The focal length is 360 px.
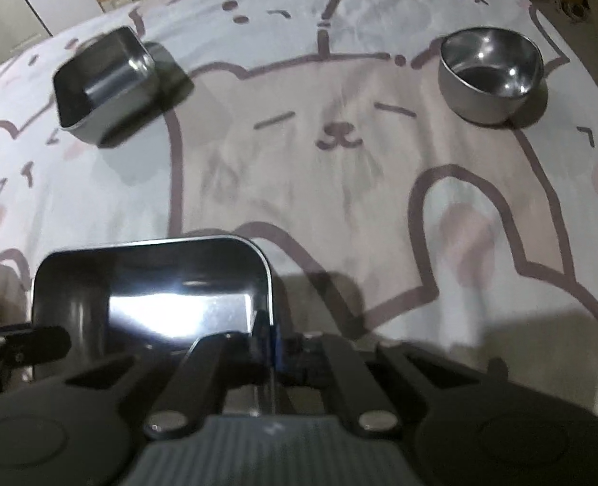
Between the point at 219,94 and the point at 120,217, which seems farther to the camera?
the point at 219,94

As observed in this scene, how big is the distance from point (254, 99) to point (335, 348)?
253 mm

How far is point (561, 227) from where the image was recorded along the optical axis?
8.52 inches

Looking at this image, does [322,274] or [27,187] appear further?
[27,187]

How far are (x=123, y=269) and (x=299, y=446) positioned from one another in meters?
0.17

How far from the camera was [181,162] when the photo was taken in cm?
27.2

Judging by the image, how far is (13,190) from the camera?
291 mm

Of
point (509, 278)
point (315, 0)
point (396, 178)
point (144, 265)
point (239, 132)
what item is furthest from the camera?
point (315, 0)

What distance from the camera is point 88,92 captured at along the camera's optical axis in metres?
0.33

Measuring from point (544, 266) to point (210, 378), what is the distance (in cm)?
23.8

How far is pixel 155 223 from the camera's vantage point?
0.25 m

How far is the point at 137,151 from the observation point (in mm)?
283

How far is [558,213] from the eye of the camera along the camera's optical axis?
22.1cm

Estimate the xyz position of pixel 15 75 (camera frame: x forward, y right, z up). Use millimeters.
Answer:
(391, -457, 274)

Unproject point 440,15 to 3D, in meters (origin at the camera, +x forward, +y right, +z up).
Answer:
(0.315, 0.163, 0.252)

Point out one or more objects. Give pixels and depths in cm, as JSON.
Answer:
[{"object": "round steel bowl", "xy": [489, 74], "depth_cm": 26.4}]

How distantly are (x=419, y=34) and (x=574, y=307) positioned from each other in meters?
0.29

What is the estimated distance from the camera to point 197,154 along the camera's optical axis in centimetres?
27.3
